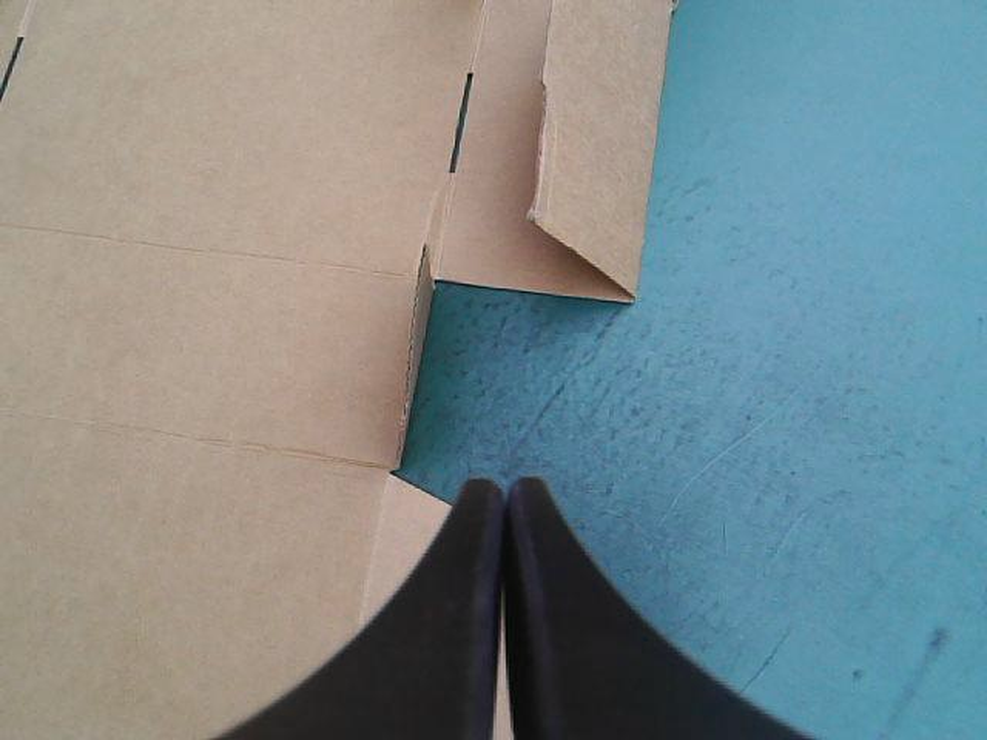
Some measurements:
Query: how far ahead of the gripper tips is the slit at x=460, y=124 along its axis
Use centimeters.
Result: Roughly 32.6 centimeters ahead of the tips.
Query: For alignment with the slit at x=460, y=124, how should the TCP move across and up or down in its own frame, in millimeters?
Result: Move the gripper 20 millimeters left and 33 millimeters up.
